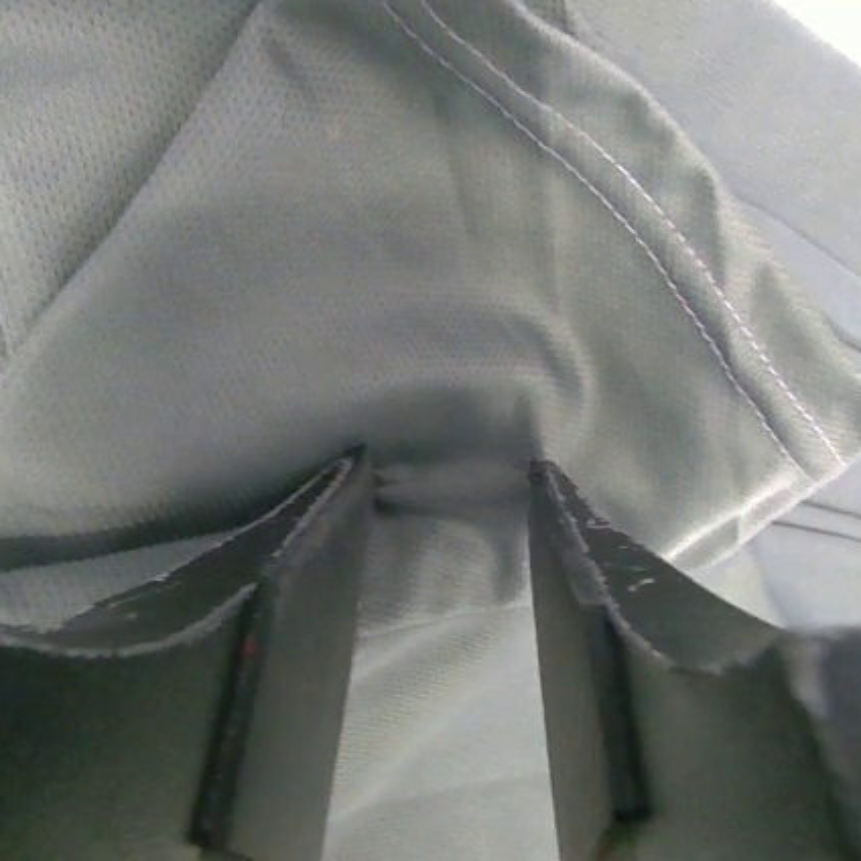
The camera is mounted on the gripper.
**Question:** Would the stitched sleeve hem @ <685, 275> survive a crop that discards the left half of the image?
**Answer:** Yes.

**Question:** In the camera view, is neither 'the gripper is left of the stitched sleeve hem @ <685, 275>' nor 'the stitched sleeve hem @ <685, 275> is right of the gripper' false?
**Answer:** Yes.

